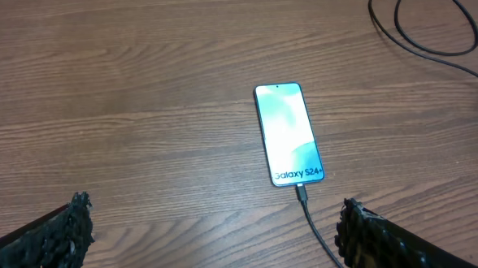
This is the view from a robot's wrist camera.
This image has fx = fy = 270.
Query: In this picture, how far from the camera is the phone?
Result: Its depth is about 38.5 centimeters.
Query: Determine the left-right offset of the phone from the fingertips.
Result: Should be 10.3 centimeters right.
